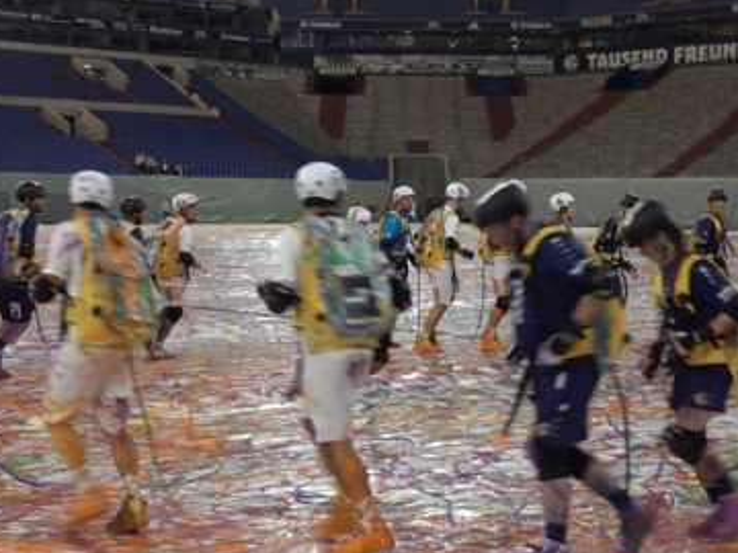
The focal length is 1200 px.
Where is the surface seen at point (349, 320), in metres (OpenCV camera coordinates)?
(-0.10, 0.24, 6.41)

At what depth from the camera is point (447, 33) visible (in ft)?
242

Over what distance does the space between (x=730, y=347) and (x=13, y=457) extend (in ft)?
17.4

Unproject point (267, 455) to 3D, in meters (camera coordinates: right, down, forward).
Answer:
(-0.77, 1.37, 9.11)

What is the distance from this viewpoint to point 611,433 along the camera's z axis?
1001cm

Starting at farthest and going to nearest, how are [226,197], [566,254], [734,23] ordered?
[734,23]
[226,197]
[566,254]

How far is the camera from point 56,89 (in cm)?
6266

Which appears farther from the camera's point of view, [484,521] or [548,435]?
[484,521]

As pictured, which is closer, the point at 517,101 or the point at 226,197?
the point at 226,197

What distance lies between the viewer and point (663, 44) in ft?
225

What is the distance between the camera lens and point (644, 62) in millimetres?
69019

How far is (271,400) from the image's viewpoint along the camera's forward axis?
1161 centimetres

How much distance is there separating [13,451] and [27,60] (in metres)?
58.7

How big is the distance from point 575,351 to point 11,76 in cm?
6045

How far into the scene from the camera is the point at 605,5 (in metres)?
71.2

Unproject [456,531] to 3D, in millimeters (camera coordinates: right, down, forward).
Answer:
(511, 1498, 7043)

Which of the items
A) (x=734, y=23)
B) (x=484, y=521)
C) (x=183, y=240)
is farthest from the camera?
(x=734, y=23)

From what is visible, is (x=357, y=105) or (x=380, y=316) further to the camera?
(x=357, y=105)

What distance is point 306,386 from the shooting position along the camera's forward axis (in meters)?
6.47

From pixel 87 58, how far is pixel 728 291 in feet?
208

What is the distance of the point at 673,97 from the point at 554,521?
61.9 m

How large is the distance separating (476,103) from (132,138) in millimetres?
21679

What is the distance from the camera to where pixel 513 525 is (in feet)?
23.6
